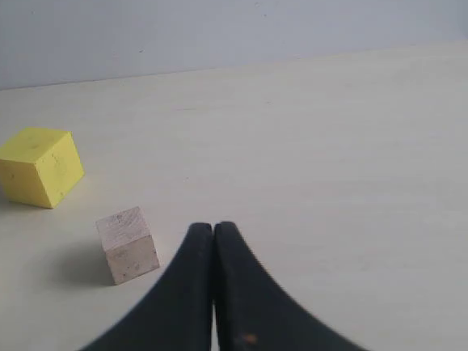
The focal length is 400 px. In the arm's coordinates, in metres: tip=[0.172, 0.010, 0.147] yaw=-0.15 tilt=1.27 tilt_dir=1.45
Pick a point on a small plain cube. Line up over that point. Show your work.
Small plain cube: at (127, 246)
Where the gripper would land: below the image
Offset right in the image: about -0.079 m
Offset up in the image: about 0.126 m
Image right, in the arm's axes = (cos(yaw), sin(yaw)) = (cos(-0.15), sin(-0.15)) = (0.989, -0.149)
Image up, in the arm's axes = (-sin(yaw), cos(yaw)) = (0.149, 0.989)
Move = offset right * image right + offset up * image up = -0.079 * (0.989, -0.149) + 0.126 * (0.149, 0.989) = (-0.059, 0.136) m
Goal = tip + move = (0.172, 0.010) + (-0.059, 0.136) = (0.113, 0.146) m
Length of the move = sqrt((-0.059)^2 + 0.136^2) = 0.148 m
Lined up already (within 0.02 m)? 0.148 >= 0.02, so no
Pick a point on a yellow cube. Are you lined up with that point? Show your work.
Yellow cube: at (36, 166)
Where the gripper would land: below the image
Offset right in the image: about -0.181 m
Offset up in the image: about 0.223 m
Image right, in the arm's axes = (cos(yaw), sin(yaw)) = (cos(-0.15), sin(-0.15)) = (0.989, -0.149)
Image up, in the arm's axes = (-sin(yaw), cos(yaw)) = (0.149, 0.989)
Move = offset right * image right + offset up * image up = -0.181 * (0.989, -0.149) + 0.223 * (0.149, 0.989) = (-0.146, 0.248) m
Goal = tip + move = (0.172, 0.010) + (-0.146, 0.248) = (0.026, 0.258) m
Length of the move = sqrt((-0.146)^2 + 0.248^2) = 0.288 m
Lined up (within 0.02 m)? 0.288 >= 0.02, so no
